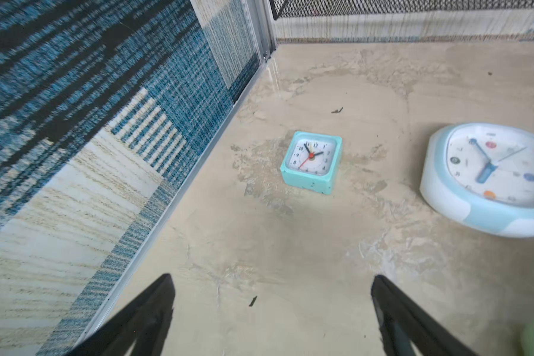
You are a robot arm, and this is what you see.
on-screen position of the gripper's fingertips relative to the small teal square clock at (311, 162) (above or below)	below
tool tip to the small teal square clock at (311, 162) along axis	14.4 cm
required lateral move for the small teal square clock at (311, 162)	right
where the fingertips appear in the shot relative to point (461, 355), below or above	above
